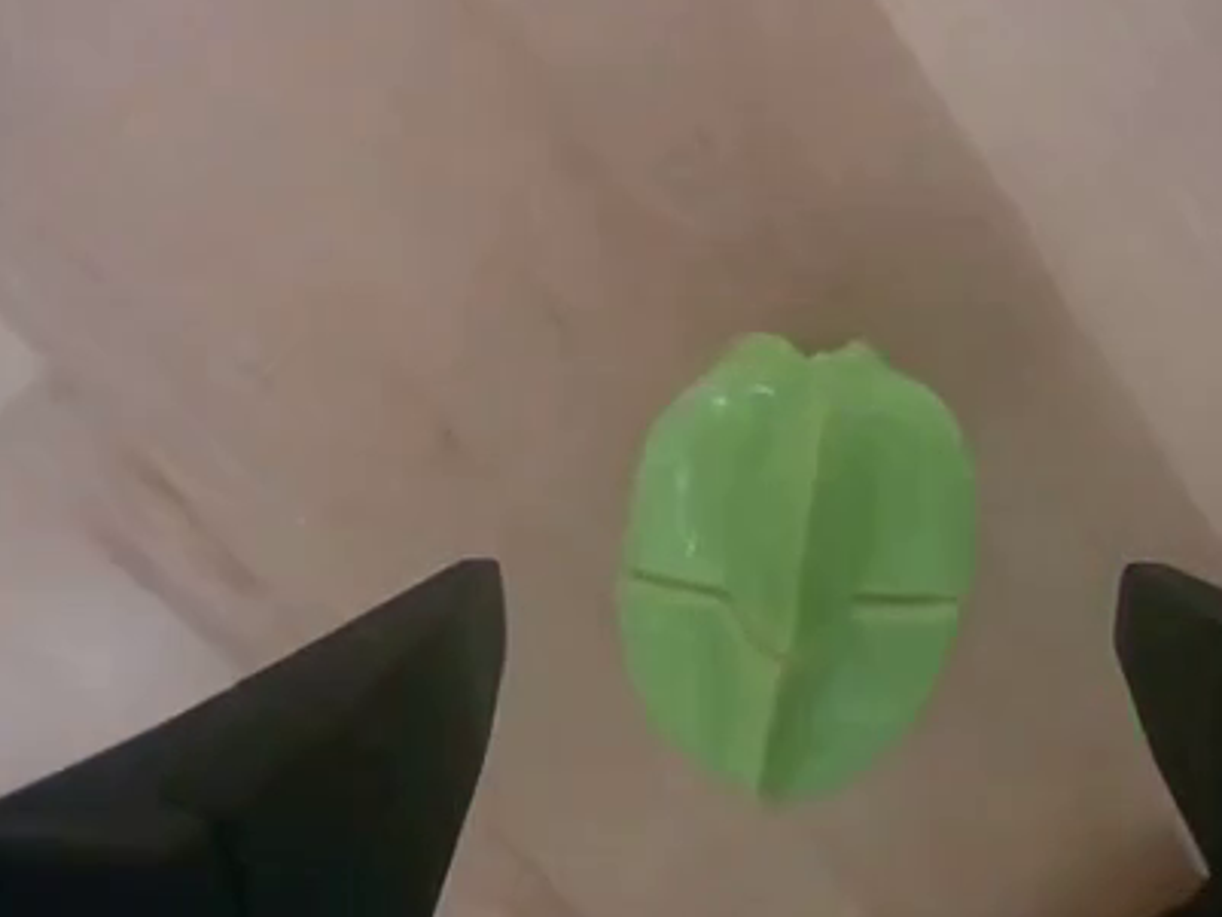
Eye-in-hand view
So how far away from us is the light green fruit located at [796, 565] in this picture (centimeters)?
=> 13.0
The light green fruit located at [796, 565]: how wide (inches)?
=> 1.9
